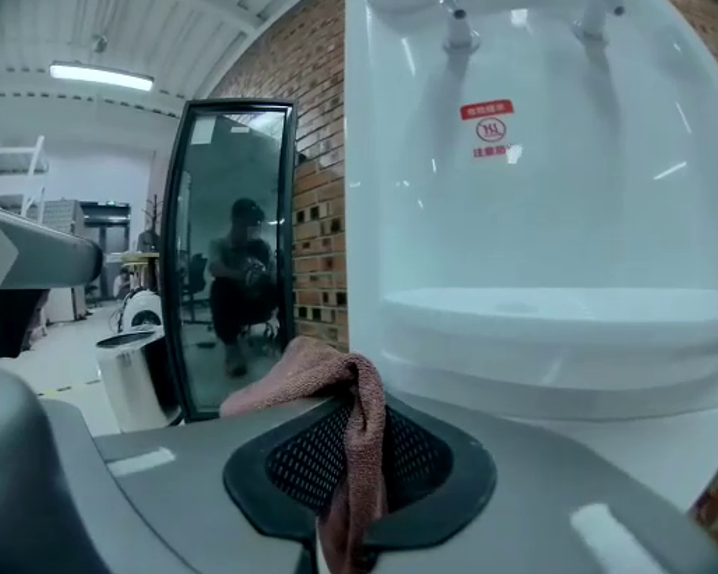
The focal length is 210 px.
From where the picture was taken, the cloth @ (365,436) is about 78 mm away.
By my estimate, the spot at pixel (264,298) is 573 mm from the camera.
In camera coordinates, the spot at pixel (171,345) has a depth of 482 mm.
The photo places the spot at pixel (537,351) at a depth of 73 mm.
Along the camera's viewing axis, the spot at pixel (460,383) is 93 mm out.
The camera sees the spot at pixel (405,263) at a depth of 126 mm.
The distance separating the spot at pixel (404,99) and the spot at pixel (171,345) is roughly 744 mm.
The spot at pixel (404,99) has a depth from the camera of 124 mm.
